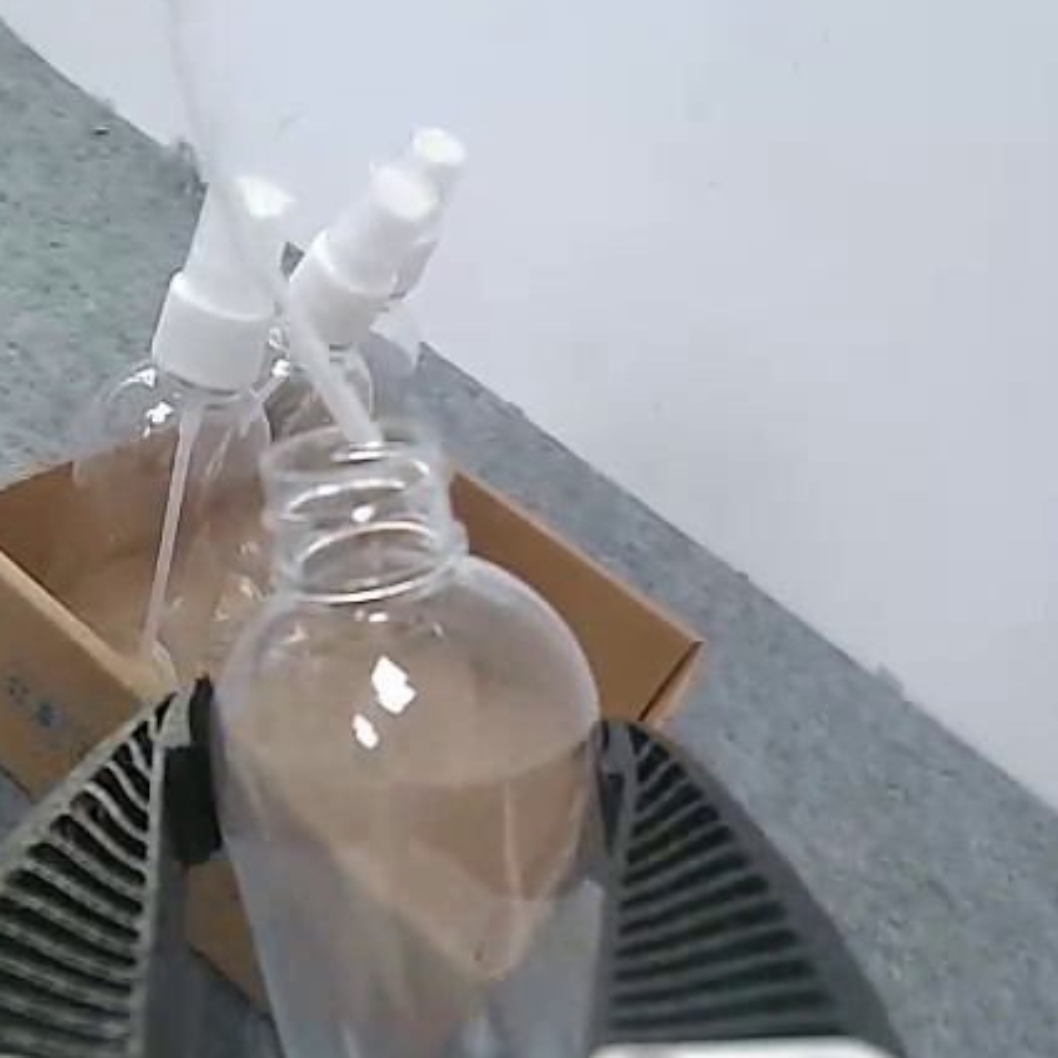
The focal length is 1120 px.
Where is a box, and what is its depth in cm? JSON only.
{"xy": [1, 657], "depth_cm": 25.2}
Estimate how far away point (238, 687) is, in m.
0.12
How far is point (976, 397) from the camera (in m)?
0.42
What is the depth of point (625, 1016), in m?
0.08
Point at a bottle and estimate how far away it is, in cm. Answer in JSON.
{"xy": [405, 699], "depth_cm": 11.4}
